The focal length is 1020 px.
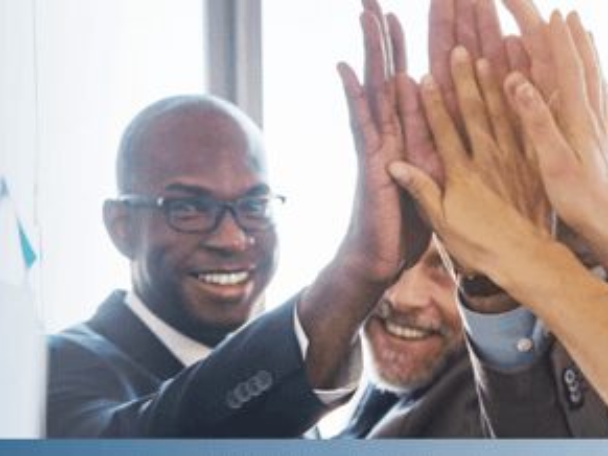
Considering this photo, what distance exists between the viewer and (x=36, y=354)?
159 centimetres

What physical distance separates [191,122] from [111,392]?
16.7 inches

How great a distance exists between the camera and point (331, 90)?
1.50 metres

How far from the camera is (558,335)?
4.58ft

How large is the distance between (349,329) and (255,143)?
0.31 m

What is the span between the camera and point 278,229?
4.93 feet

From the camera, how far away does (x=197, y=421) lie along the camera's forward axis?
5.00 feet

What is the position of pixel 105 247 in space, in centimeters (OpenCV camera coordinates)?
(-30, 3, 155)

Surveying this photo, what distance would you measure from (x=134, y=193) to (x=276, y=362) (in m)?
0.33

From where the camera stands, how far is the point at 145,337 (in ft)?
5.06

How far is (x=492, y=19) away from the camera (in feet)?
4.77

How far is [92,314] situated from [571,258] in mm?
712

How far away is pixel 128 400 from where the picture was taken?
1548 mm

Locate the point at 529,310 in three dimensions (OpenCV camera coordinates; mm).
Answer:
(313, 114, 1407)

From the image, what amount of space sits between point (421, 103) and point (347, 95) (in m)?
0.11

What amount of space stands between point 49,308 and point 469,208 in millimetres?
656

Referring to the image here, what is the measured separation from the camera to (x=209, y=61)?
1.56 m

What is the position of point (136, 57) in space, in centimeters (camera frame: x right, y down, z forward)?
(-26, -26, 159)
